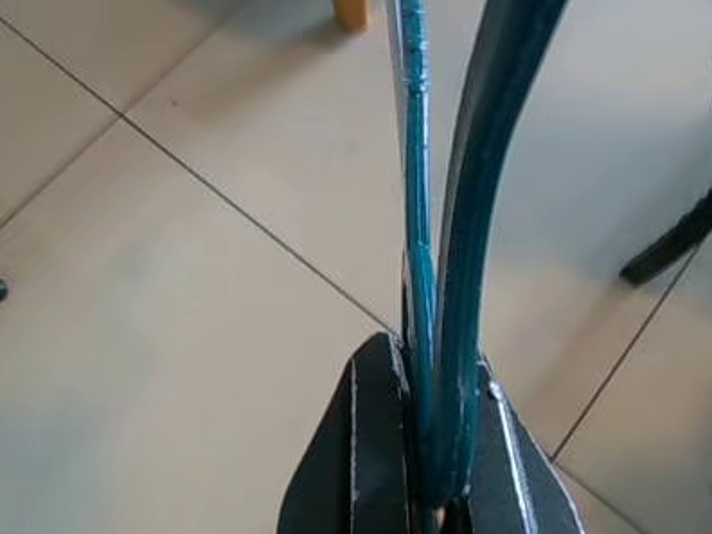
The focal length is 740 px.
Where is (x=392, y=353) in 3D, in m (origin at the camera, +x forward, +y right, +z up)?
(0.090, 0.005, -0.011)

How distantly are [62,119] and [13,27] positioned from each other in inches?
5.69

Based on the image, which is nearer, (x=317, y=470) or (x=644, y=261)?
(x=317, y=470)

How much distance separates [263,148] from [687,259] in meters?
0.50

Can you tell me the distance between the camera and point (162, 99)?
0.86 meters

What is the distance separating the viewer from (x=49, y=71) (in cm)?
88.3

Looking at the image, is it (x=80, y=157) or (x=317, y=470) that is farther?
(x=80, y=157)

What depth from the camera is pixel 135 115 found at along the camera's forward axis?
86.0cm

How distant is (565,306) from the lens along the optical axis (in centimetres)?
80.8

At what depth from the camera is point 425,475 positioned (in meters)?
0.08

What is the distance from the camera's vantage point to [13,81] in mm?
878

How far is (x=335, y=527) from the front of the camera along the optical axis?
2.76 inches

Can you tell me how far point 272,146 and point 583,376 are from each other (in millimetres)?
432

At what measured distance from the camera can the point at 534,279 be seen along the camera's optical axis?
81.2cm

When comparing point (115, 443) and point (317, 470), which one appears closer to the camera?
point (317, 470)

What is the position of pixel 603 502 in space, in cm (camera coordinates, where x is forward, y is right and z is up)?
(77.1, 26.0, -24.8)

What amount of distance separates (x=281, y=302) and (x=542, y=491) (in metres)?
0.74

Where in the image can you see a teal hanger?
[418, 168]
